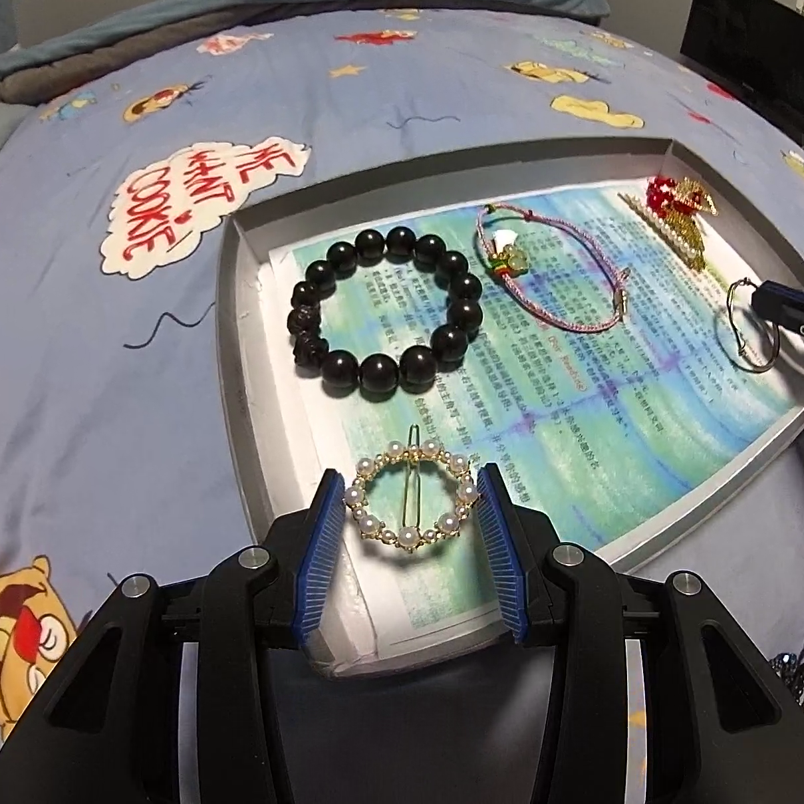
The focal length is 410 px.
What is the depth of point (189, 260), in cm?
18.8
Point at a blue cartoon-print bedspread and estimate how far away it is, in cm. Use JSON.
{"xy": [86, 373], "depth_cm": 15.0}
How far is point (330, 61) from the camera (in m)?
0.392
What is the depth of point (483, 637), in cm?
9.0
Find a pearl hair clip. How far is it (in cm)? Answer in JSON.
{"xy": [407, 538], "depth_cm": 11.6}
